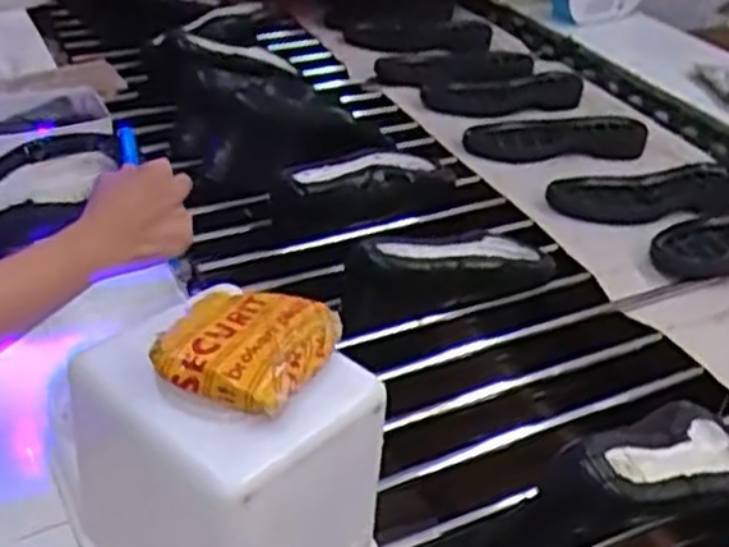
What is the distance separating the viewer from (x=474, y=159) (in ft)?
4.429

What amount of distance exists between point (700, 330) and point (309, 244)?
0.440 metres

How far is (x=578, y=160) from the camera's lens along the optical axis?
4.332 ft

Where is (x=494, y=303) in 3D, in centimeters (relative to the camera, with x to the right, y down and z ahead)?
(13.9, 3.2, 97.4)

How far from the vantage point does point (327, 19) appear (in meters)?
1.887

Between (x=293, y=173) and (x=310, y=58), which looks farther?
(x=310, y=58)

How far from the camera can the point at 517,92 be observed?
1.527 m

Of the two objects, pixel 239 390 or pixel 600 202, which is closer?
pixel 239 390

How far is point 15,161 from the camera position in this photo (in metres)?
0.818

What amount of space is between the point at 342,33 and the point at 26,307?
132.8 cm

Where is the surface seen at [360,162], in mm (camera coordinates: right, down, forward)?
(-5, -136, 1111)

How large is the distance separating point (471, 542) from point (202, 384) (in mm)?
300

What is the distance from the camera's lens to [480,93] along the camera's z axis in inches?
58.90

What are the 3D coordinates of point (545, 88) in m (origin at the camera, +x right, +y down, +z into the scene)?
(0.308, -0.314, 1.551)

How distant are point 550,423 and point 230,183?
0.535m

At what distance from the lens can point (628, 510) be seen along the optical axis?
2.037 ft

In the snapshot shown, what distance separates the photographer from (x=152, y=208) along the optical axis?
28.79 inches

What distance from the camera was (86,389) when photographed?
521mm

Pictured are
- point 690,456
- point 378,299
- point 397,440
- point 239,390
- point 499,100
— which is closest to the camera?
point 239,390

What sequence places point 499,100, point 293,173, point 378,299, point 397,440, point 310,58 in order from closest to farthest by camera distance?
point 397,440 → point 378,299 → point 293,173 → point 499,100 → point 310,58

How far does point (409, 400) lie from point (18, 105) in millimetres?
681

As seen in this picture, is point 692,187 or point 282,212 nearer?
point 282,212

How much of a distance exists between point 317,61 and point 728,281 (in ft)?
2.882
